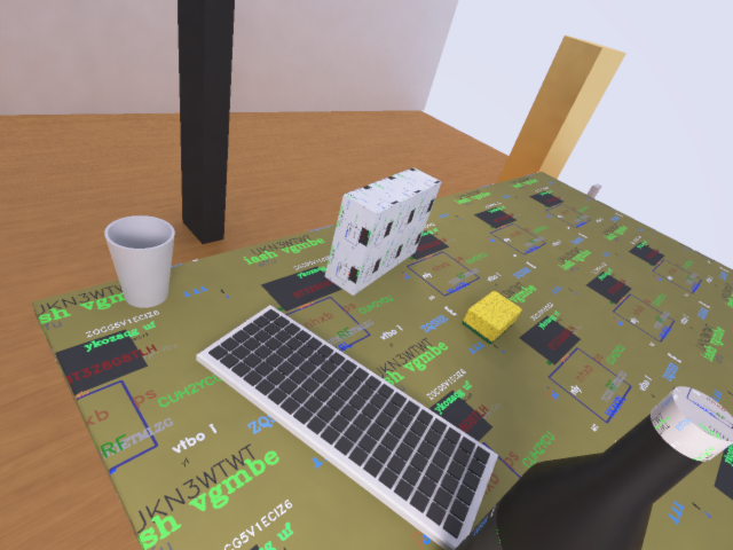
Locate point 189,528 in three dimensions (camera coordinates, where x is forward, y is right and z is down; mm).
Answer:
(372, -158, 226)

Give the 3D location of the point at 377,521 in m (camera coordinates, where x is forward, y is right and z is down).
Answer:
(0.415, 0.011, 0.245)

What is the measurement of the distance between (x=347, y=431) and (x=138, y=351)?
0.27 m

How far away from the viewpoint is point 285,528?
39.0 centimetres

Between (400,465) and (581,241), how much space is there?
34.21 inches

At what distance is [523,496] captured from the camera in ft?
0.87

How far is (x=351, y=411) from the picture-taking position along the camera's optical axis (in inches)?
19.20

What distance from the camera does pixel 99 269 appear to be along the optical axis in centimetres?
188.7

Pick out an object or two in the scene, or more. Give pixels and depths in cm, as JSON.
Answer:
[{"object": "cup", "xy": [142, 265], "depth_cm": 50.8}, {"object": "box", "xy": [379, 228], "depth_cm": 62.7}, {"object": "keyboard", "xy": [357, 423], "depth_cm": 47.8}, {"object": "sponge", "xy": [491, 316], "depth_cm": 66.9}]

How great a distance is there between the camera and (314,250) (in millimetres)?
759

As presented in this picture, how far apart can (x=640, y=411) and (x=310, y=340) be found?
1.666ft

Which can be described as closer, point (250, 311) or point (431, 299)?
point (250, 311)

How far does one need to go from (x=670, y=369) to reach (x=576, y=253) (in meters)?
0.36

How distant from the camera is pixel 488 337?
26.19 inches

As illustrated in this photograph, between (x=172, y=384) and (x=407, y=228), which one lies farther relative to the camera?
(x=407, y=228)

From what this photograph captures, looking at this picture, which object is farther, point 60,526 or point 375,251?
point 60,526

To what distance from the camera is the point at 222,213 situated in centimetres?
217.8

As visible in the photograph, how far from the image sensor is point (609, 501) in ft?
0.75
